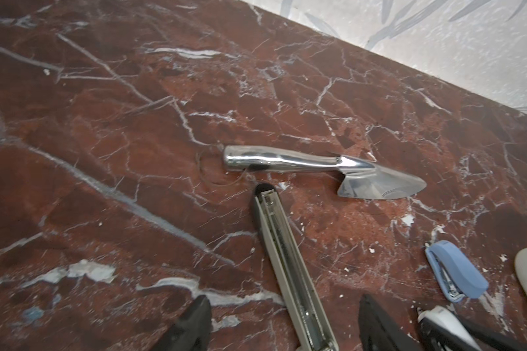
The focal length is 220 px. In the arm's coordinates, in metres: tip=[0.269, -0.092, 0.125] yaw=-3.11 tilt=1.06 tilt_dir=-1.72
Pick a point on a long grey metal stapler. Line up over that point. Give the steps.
Long grey metal stapler: pixel (287, 258)
Going straight down, the gripper lands at: (239, 321)
Offset right in the image ≈ 0.033 m
Offset up in the image ≈ 0.044 m
Image right, in the arm's axes = (cos(yaw), sin(yaw)) = (cos(-3.11), sin(-3.11)) = (-1.000, -0.032)
Image up, in the arm's axes = (-sin(yaw), cos(yaw)) = (0.032, -1.000)
Move = offset right * image right + offset up * image up = 0.033 * (-1.000, -0.032) + 0.044 * (0.032, -1.000) = (-0.032, -0.045) m
New position = tip + move = (0.269, -0.092) + (-0.032, -0.045) = (0.237, -0.137) m
Length of the move = sqrt((-0.032)^2 + (-0.045)^2) = 0.055 m
Lined up to begin with (within 0.02 m)? 0.055 >= 0.02, so no
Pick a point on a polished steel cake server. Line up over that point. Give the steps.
Polished steel cake server: pixel (310, 166)
Going straight down, the gripper lands at: (239, 321)
Offset right in the image ≈ 0.062 m
Offset up in the image ≈ 0.142 m
Image right, in the arm's axes = (cos(yaw), sin(yaw)) = (cos(-3.11), sin(-3.11)) = (-1.000, -0.032)
Image up, in the arm's axes = (-sin(yaw), cos(yaw)) = (0.032, -1.000)
Move = offset right * image right + offset up * image up = 0.062 * (-1.000, -0.032) + 0.142 * (0.032, -1.000) = (-0.057, -0.144) m
New position = tip + move = (0.269, -0.092) + (-0.057, -0.144) = (0.212, -0.236) m
Length of the move = sqrt((-0.057)^2 + (-0.144)^2) = 0.155 m
Lined up to begin with (within 0.02 m)? 0.155 >= 0.02, so no
